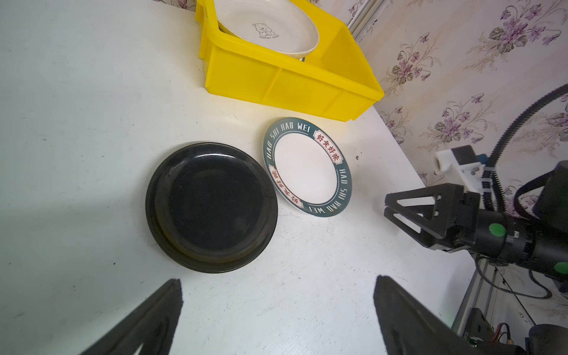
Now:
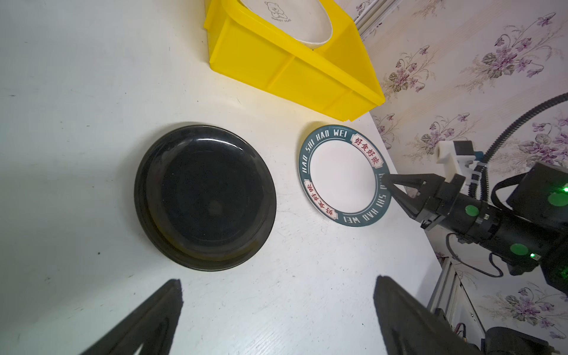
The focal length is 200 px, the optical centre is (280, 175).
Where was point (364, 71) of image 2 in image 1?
[360, 69]
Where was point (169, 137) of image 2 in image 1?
[173, 157]
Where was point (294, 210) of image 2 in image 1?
[297, 213]
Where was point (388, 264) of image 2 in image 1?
[407, 261]
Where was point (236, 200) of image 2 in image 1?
[236, 208]
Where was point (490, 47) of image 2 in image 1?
[496, 21]
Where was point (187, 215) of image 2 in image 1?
[190, 225]
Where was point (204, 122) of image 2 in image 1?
[204, 140]
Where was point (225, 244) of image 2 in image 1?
[226, 249]
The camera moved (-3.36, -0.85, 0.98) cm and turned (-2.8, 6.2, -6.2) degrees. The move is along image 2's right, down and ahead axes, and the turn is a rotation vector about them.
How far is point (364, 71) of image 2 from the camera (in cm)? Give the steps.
In image 1: (360, 69)
Lens distortion: small, but non-square pixels can throw off triangulation
Depth by eye ≈ 46.0 cm
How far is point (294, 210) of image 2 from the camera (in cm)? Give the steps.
In image 1: (297, 213)
Lens distortion: small
Corrected for the turn = (297, 213) rotated by (2.8, -6.2, 6.2) degrees = (272, 203)
Disparity in x = 272 - 294 = -22 px
Pixels from centre = 272 - 280 = -8 px
Depth = (focal length · move right - pixels from centre · move ahead) / disparity = (200 · (-3.36) - (-8) · 0.98) / (-22) = (-672 - (-7.84)) / (-22) = -664.16 / (-22) = 30.2 cm
